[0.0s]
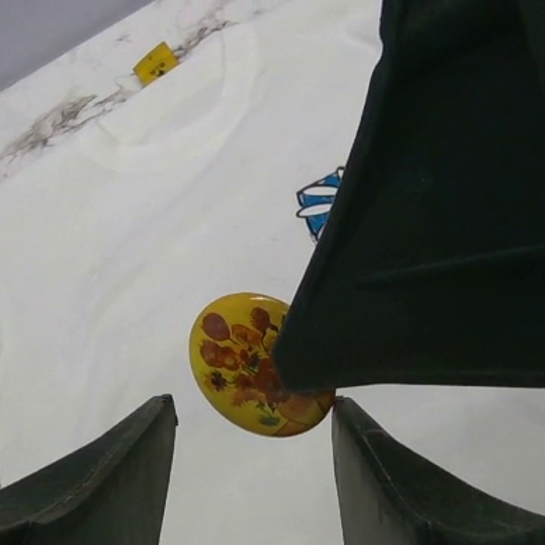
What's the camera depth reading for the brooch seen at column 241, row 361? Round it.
I'd say 15 cm.
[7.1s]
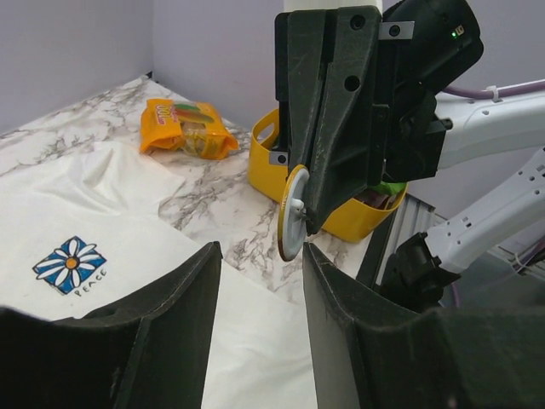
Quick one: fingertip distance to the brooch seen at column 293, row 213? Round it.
Approximately 2 cm.
